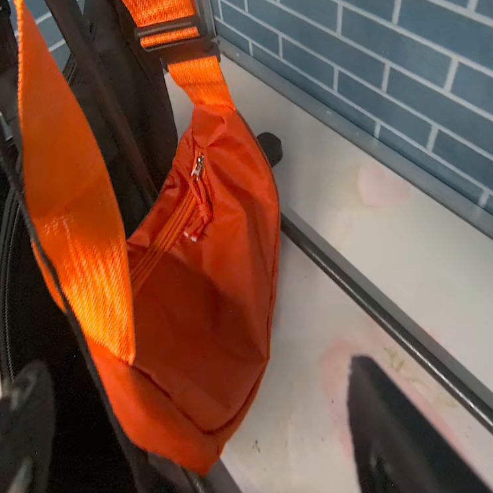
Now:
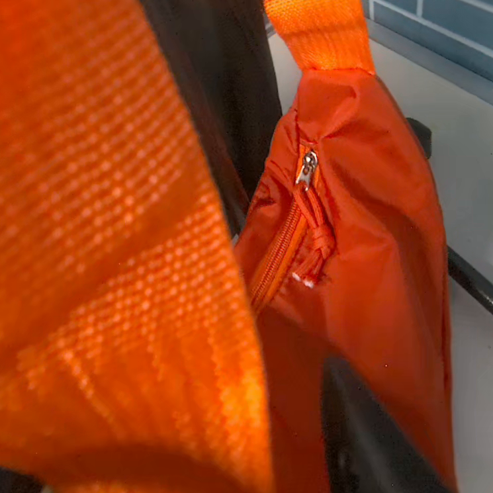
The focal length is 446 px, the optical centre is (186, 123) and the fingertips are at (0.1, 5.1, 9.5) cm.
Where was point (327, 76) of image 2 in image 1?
[208, 108]
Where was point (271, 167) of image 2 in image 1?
[176, 164]
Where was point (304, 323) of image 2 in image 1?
[188, 263]
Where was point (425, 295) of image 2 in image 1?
[262, 245]
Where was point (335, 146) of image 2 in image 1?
[213, 152]
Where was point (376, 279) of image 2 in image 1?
[233, 235]
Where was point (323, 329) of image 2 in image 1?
[200, 266]
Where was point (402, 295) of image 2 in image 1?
[247, 245]
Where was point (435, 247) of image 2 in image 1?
[270, 216]
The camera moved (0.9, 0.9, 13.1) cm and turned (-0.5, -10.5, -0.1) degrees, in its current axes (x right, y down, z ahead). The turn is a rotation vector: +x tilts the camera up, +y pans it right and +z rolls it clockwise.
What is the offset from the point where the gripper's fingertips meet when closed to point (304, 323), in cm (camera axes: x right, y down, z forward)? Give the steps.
Match in image 1: (188, 263)
Lens distortion: small
Without the rotation = (188, 263) rotated by (0.5, 10.5, 0.1) degrees = (270, 261)
Parallax in y = 261 - 323 = -62 px
Pixels from centre = 261 - 123 = 138 px
Depth = (focal length * move down - pixels from centre * move ahead) / parallax = (446 * 0.9 - 138 * 13.1) / (-62) = (401.4 - 1807.8) / (-62) = -1406.4 / (-62) = 22.7 cm
Right of the camera ≈ 6.0 cm
Down from the camera ≈ 9.5 cm
Offset = (right, down, depth) - fingertips = (6.0, 9.5, 22.7) - (0.1, 5.1, 9.5) = (5.9, 4.4, 13.2) cm
If I closed now, would that point be between the fingertips? no
